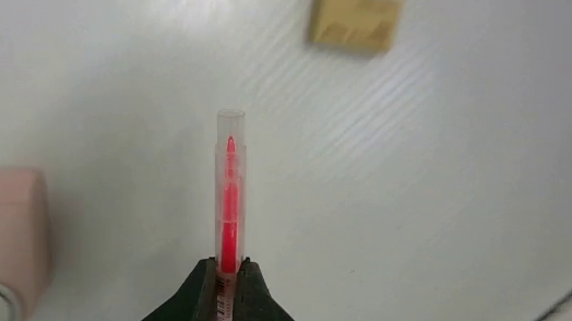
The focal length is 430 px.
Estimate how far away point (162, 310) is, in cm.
9.7
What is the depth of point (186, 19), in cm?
16.4
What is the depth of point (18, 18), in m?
0.15
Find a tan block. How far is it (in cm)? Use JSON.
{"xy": [355, 15], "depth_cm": 16.4}
